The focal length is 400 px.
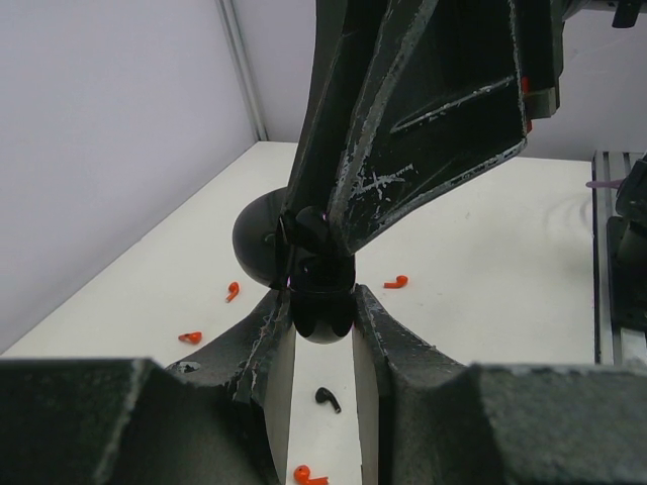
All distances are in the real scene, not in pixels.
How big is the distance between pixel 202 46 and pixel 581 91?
0.71 meters

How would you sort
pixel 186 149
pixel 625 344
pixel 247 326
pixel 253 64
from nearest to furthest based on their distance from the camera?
1. pixel 247 326
2. pixel 625 344
3. pixel 186 149
4. pixel 253 64

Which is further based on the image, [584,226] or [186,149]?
[186,149]

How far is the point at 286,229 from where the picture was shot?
0.12 meters

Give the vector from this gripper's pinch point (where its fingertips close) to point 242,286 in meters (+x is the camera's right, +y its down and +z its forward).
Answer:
(-0.118, 0.040, 0.423)

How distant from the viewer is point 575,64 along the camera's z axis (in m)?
0.64

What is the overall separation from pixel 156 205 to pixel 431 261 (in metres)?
0.53

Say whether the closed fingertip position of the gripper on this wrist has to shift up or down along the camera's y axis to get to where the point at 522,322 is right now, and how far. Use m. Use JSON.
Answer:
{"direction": "down", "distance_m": 0.069}

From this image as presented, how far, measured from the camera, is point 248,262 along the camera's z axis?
119 millimetres

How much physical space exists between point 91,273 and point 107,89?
306 millimetres

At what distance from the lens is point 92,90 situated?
61.9 cm

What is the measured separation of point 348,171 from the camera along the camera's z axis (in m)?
0.10

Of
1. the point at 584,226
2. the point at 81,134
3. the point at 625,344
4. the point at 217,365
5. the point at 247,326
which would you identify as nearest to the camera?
the point at 217,365

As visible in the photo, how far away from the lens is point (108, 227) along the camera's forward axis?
682 mm

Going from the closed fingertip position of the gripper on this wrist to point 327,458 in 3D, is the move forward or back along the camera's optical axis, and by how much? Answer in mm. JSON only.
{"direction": "forward", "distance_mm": 219}

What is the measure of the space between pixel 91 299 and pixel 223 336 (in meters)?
0.61

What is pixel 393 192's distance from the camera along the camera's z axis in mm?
114

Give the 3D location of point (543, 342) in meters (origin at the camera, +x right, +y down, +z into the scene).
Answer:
(0.237, 0.103, 0.425)

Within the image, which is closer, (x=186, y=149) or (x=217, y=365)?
(x=217, y=365)

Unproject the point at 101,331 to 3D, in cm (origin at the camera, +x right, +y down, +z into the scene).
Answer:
(-31.0, 11.9, 54.8)

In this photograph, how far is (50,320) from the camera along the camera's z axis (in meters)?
0.58

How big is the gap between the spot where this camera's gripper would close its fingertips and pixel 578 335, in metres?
0.40

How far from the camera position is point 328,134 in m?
0.12

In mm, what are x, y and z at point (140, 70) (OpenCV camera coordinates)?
(-321, -308, 686)

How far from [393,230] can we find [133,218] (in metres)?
0.47

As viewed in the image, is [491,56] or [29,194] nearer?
[491,56]

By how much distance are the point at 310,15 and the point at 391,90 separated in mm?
788
